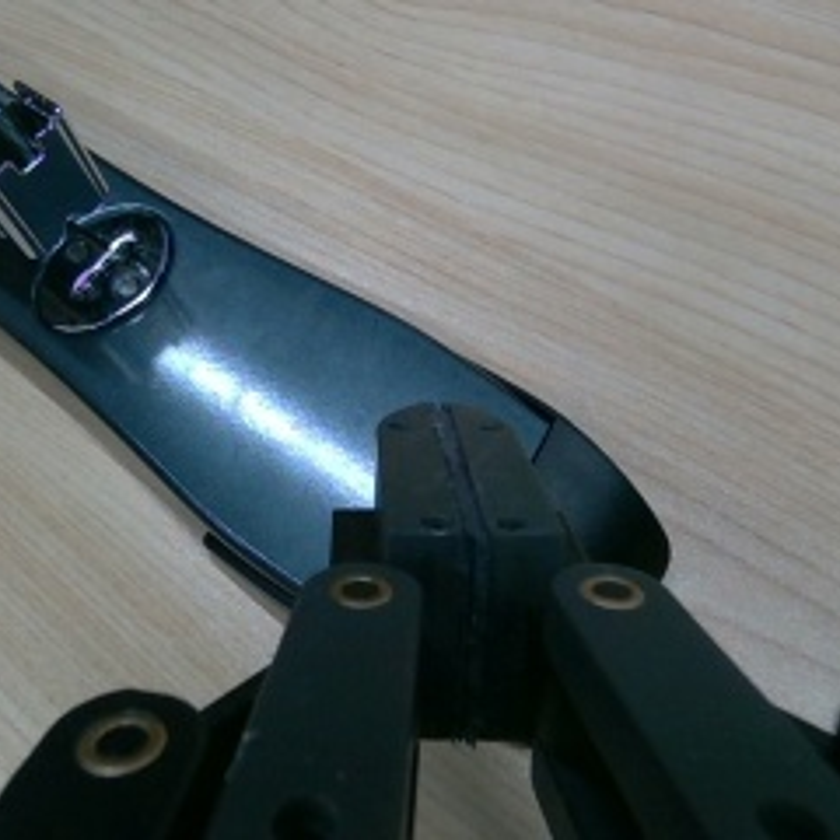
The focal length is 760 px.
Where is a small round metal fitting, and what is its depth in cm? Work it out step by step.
Pixel: (103, 271)
Endpoints: (40, 269), (166, 269)
Apparent size = 166 - 40 = 126 px
Physical size: about 2.1 cm
Depth = focal length * physical size / apparent size = 760 * 2.1 / 126 = 12.7 cm
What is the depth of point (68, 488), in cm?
13.9
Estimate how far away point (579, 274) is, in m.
0.146
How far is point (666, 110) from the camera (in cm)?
16.0
